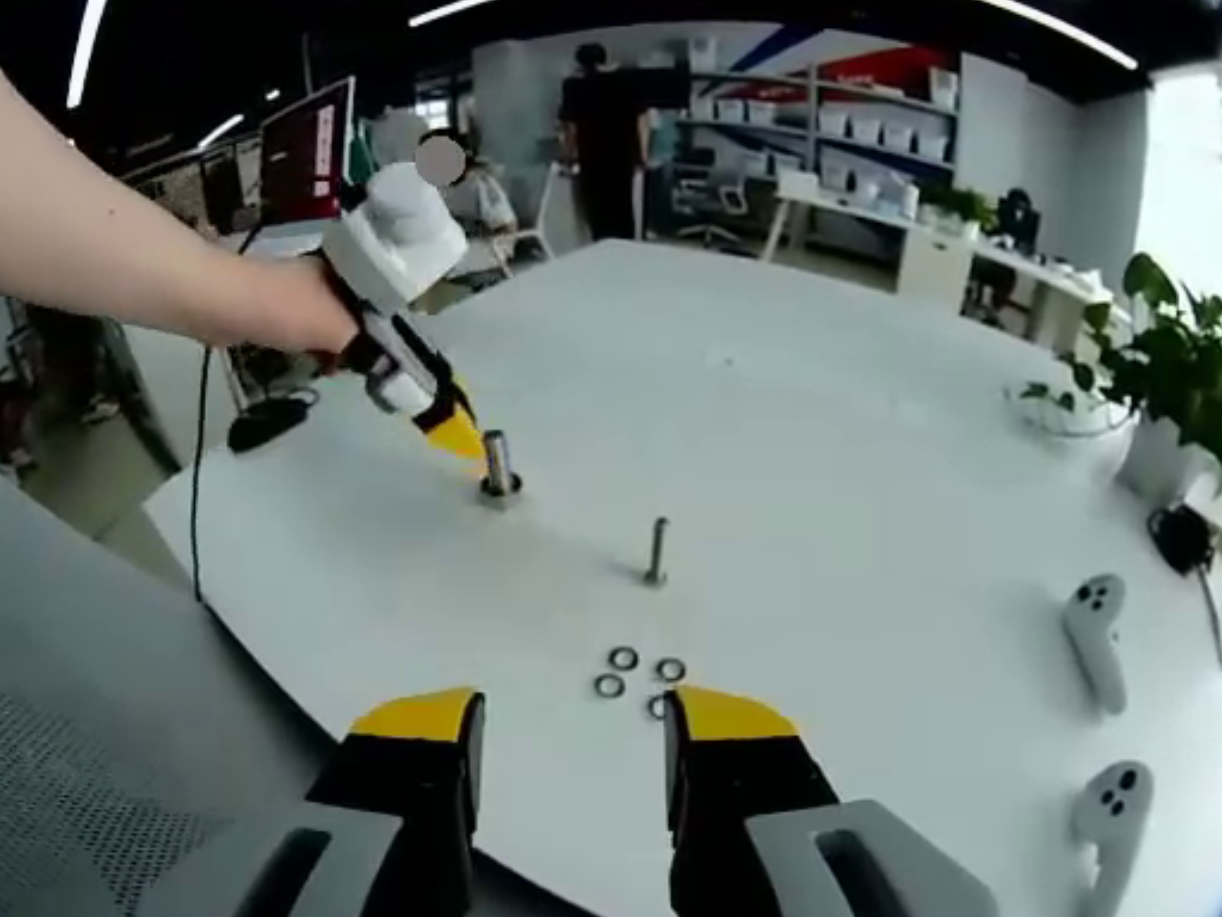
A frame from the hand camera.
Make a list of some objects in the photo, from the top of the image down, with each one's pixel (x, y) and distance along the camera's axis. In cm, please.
white storage bin: [733, 108], 393.5 cm
white storage bin: [896, 134], 309.9 cm
computer monitor: [304, 149], 62.3 cm
metal cylinder: [500, 476], 39.4 cm

